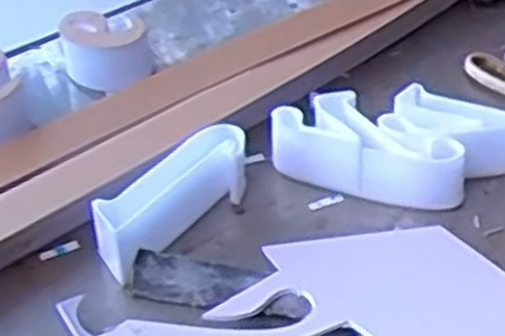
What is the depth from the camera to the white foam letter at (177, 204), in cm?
56.5
